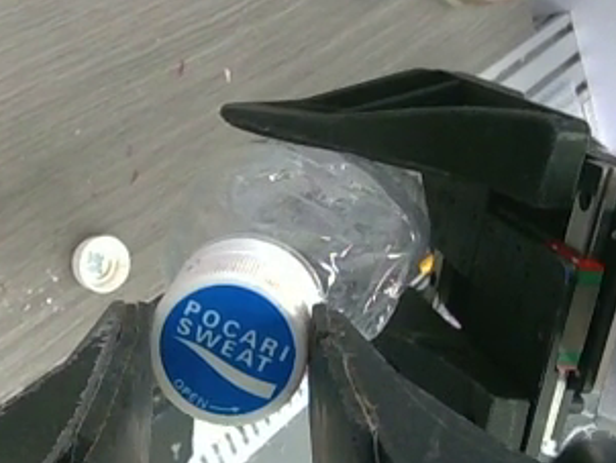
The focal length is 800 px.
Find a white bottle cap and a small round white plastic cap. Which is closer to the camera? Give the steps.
White bottle cap: pixel (231, 325), depth ≈ 13.6 cm
Small round white plastic cap: pixel (98, 264), depth ≈ 43.9 cm
Depths: 13.6 < 43.9
Closer to the camera: white bottle cap
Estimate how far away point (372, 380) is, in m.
0.102
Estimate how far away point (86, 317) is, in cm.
44.3
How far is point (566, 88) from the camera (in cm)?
76.0
